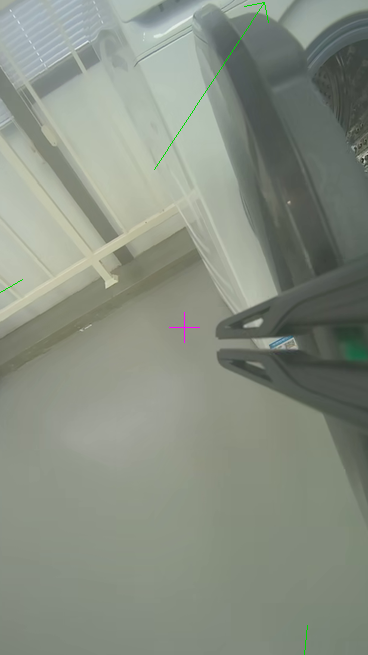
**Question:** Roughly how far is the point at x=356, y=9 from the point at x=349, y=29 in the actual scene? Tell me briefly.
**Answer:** Roughly 26 millimetres.

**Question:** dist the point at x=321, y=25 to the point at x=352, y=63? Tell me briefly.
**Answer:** Close to 77 millimetres.

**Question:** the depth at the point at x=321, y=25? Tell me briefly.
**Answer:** About 403 millimetres.

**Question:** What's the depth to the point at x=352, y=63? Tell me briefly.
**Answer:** Roughly 437 millimetres from the viewpoint.

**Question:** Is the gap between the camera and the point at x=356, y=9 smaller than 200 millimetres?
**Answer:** no

